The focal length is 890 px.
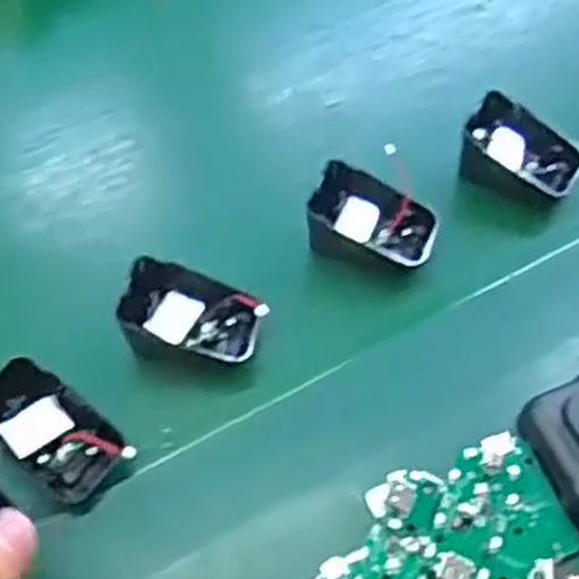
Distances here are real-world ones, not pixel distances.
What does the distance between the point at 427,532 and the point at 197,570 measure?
105mm

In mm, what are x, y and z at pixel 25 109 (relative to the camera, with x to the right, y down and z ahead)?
(-210, -142, 735)

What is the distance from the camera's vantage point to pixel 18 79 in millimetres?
723

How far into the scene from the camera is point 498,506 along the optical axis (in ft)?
1.290

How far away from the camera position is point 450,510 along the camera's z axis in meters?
0.391

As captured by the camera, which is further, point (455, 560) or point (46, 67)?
point (46, 67)

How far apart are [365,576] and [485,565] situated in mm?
52

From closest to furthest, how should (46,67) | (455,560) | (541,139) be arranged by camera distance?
(455,560) → (541,139) → (46,67)

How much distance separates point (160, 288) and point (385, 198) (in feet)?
0.443

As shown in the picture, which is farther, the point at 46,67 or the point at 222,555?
the point at 46,67

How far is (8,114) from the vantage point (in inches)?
28.53

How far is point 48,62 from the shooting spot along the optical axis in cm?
73.6

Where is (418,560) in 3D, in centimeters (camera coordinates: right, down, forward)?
(5.7, 11.9, 38.3)

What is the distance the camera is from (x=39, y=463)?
0.421 meters

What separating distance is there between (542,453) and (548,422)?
0.60 inches

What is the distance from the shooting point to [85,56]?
2.476 feet

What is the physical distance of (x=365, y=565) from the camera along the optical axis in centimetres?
38.4

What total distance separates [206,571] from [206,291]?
143 millimetres

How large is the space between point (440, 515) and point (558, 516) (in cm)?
5.6

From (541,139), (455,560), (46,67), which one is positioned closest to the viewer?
(455,560)

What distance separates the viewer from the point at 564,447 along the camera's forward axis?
40.3cm

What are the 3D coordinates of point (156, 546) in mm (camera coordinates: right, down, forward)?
(-72, 139, 474)

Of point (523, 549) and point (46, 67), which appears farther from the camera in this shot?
point (46, 67)
